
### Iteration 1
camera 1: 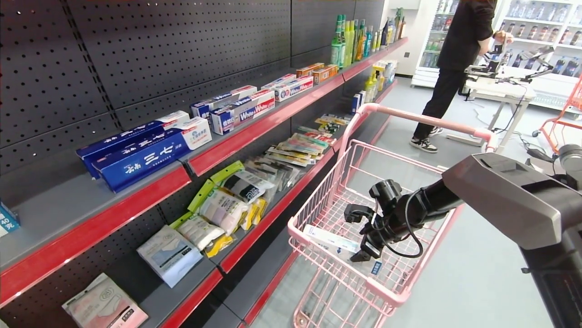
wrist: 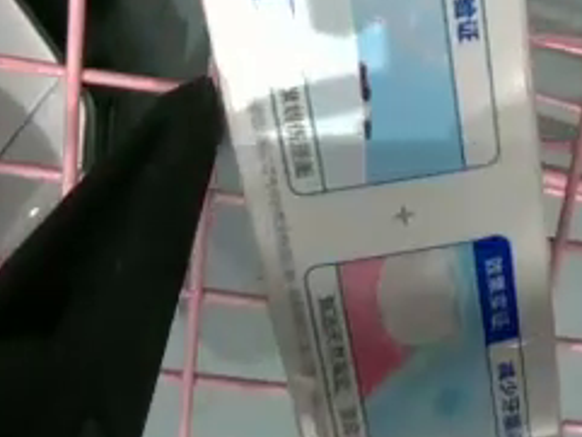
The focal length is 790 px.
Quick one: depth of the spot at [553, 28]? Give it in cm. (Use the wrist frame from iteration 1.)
About 72.0 cm.
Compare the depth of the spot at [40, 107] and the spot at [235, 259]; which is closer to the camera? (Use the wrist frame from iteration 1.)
The spot at [40, 107].

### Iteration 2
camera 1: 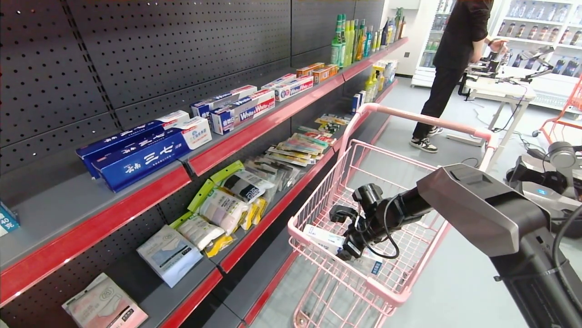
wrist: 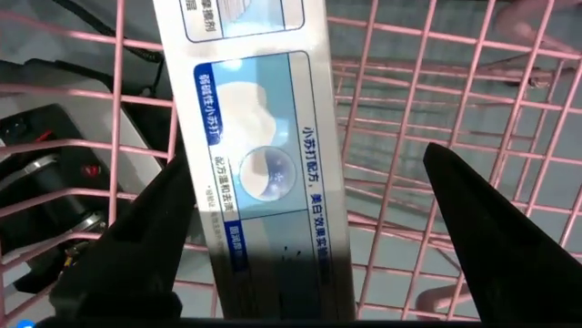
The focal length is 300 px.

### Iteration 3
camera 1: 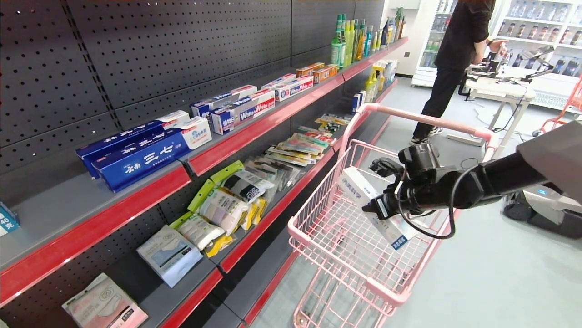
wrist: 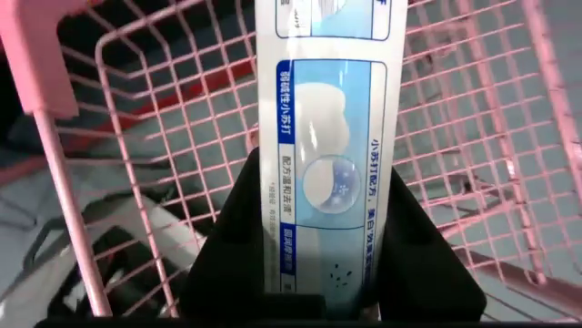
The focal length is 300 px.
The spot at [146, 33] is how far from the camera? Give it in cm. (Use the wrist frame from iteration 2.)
About 74.3 cm.
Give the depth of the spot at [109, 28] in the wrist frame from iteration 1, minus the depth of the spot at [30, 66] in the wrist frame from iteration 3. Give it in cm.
54.9 cm.
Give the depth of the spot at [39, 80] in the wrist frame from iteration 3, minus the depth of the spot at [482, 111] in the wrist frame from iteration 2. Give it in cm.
-51.8 cm.
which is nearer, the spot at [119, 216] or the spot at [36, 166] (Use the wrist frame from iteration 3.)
The spot at [119, 216].
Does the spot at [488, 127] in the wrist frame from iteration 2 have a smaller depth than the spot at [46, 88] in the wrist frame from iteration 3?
No.
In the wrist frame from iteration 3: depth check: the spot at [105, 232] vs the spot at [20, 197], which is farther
The spot at [20, 197].
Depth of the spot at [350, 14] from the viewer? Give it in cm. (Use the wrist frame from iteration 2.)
About 68.6 cm.
